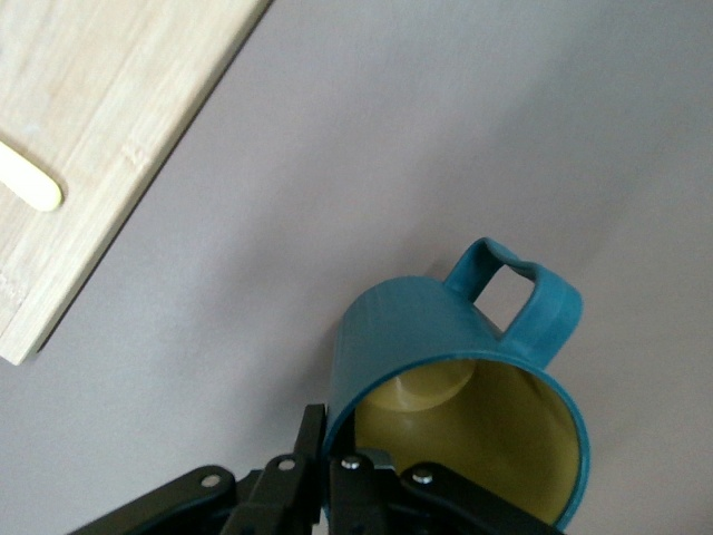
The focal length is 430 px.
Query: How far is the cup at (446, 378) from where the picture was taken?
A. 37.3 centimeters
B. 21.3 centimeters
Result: B
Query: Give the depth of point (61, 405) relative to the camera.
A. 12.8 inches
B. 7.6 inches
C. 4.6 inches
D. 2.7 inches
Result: A
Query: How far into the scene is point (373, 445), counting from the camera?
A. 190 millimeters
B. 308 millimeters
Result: A
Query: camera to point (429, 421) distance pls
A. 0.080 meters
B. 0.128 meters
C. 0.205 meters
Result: C
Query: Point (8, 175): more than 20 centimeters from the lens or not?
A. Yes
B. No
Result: A
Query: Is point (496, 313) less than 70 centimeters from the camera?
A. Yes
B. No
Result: A
